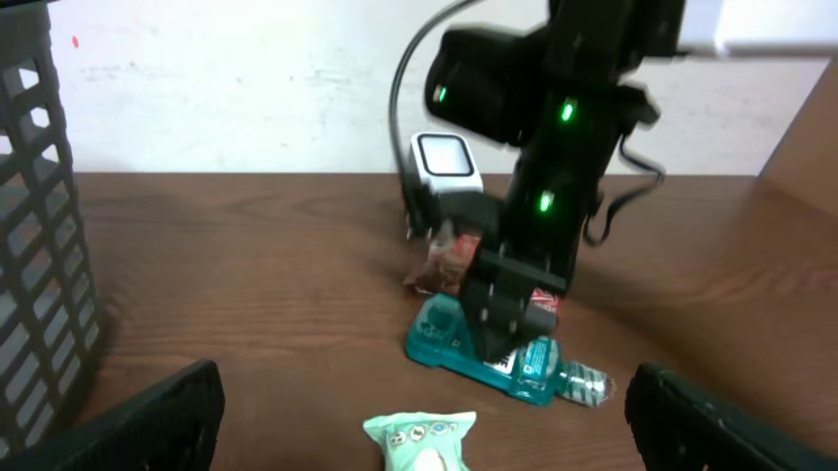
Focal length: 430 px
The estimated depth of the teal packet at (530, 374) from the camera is 14 inches.
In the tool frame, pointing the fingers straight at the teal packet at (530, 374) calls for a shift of 4 inches to the right and 8 inches down.
